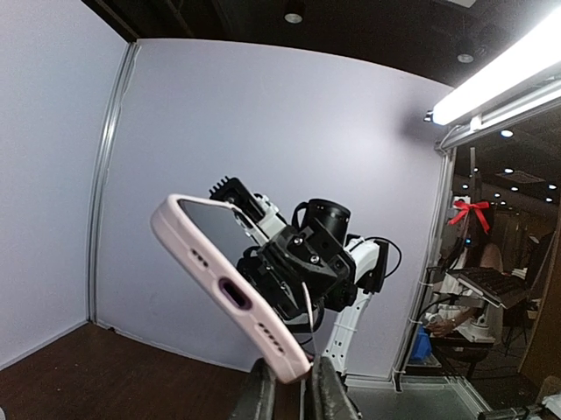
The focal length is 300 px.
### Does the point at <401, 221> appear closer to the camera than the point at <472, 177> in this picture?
nope

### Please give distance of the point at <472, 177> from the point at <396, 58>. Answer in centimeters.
268

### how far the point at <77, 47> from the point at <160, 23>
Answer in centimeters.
270

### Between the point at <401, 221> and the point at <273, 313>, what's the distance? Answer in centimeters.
77

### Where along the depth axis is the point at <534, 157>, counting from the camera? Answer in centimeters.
327

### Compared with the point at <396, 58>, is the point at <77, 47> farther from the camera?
nope

